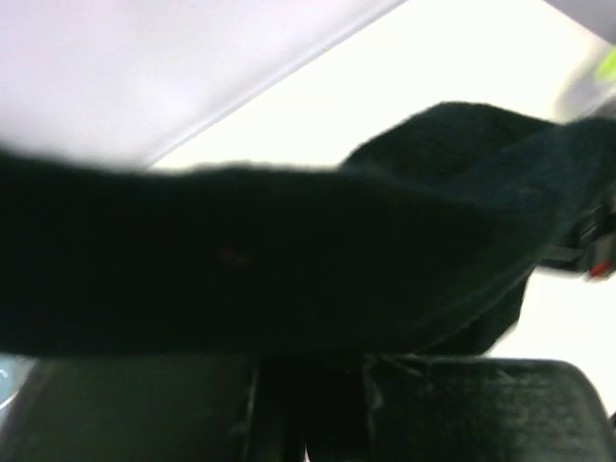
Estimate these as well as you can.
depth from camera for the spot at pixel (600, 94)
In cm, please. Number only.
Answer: 63.7
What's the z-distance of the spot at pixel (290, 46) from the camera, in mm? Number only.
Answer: 671
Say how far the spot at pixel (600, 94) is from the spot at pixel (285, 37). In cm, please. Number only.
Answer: 55.0
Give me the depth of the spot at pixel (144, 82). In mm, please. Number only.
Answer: 536
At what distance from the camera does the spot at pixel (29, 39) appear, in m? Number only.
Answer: 0.408
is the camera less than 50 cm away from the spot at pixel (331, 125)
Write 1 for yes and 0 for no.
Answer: 0
